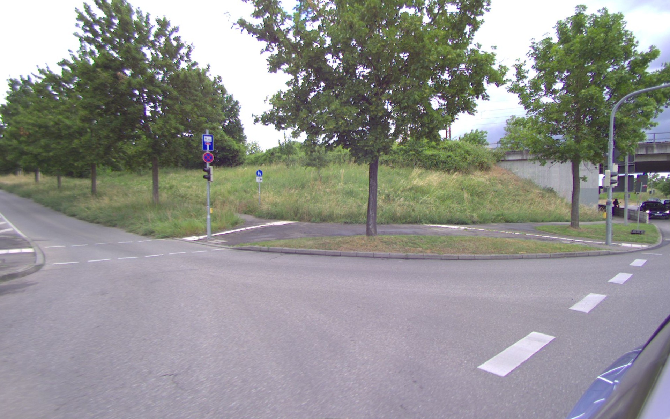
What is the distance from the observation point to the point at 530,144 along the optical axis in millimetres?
17878

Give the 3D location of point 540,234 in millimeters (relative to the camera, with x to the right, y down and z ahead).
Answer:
(9332, 1215, 15391)

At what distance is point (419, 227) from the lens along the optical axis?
16922 millimetres

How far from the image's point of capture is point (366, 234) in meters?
13.1

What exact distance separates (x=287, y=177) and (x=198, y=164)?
2654 cm

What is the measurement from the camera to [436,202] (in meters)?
21.8

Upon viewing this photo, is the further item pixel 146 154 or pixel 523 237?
pixel 146 154

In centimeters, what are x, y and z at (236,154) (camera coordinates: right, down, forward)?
(-1338, -695, 4923)

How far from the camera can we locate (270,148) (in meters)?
47.2

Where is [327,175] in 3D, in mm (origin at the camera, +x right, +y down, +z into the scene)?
(-270, -2478, 29341)

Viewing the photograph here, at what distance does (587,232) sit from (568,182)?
1980 cm

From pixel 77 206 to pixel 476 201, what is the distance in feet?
93.4

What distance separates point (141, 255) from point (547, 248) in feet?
41.6

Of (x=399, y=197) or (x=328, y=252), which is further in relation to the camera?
(x=399, y=197)

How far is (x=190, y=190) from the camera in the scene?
28488mm

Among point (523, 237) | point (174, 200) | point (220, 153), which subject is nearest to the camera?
point (523, 237)

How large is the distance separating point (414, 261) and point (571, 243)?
6348mm

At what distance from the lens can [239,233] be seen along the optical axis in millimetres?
15309

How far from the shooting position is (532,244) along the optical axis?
1159 centimetres

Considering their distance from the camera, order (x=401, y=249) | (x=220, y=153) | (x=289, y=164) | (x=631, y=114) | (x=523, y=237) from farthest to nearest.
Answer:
(x=220, y=153)
(x=289, y=164)
(x=631, y=114)
(x=523, y=237)
(x=401, y=249)

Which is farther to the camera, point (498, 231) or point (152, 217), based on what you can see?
point (152, 217)

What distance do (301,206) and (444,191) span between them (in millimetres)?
9992

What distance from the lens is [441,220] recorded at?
19226 millimetres
